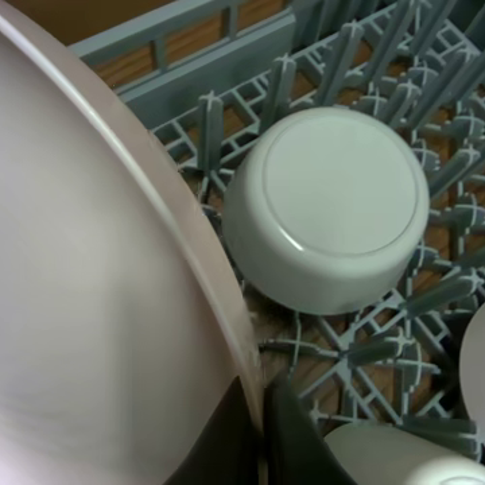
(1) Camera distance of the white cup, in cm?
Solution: 17.2
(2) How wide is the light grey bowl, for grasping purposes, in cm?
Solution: 9.9
